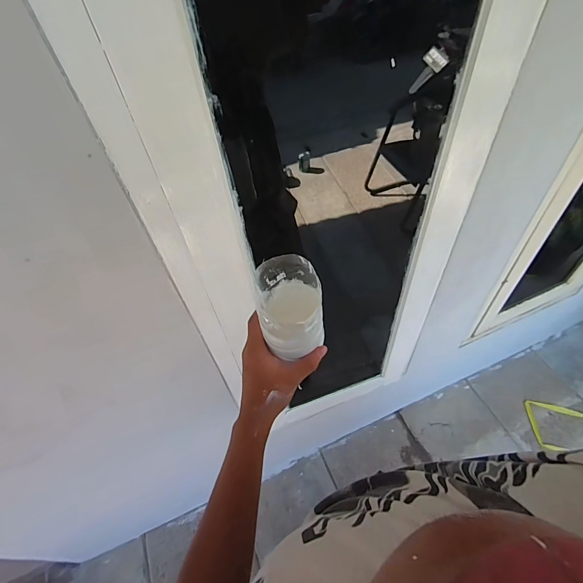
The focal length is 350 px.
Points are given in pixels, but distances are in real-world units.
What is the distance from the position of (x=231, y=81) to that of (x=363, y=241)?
1782 millimetres

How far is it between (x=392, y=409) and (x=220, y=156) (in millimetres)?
1570

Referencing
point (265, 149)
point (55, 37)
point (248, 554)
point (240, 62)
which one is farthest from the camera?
point (265, 149)

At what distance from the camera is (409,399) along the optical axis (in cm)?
173.0

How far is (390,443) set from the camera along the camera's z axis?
1629 mm

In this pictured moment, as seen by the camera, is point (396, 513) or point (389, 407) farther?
point (389, 407)

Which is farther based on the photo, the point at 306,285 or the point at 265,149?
the point at 265,149

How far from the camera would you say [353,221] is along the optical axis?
2.450 m

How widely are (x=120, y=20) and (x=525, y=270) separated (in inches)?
48.00

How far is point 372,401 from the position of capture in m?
1.711

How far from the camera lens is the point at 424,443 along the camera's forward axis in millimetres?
1625

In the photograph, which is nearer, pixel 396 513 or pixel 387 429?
pixel 396 513

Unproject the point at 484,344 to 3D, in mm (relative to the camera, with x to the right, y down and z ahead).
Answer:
(946, 260, 1729)

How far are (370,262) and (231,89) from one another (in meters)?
1.782

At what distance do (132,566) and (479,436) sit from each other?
1.574 m

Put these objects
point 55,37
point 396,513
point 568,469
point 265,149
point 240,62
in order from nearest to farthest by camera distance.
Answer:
point 568,469 < point 396,513 < point 55,37 < point 240,62 < point 265,149

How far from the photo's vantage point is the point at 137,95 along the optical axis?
1.237 ft

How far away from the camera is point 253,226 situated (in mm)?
982

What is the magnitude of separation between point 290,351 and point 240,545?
24.6 cm

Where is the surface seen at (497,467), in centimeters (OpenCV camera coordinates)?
(14.4, 12.3, 24.6)

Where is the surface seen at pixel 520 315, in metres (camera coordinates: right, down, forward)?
(0.919, 0.097, 1.415)

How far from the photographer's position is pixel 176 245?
20.93 inches

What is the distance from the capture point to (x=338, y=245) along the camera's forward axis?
237.5 cm
